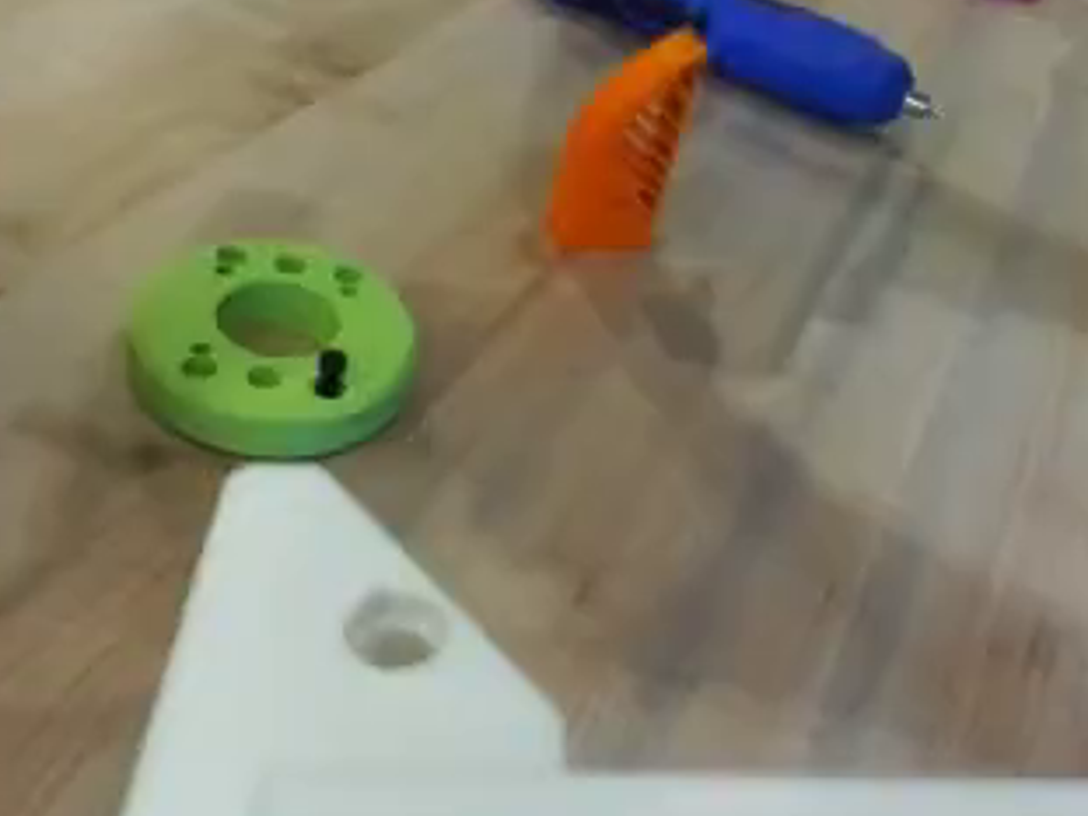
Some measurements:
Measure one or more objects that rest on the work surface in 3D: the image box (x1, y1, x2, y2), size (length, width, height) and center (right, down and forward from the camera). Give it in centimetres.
1. green round disc: [126, 242, 416, 459], [8.3, 8.2, 2.6], [-8.5, -1.9, 39.8] cm

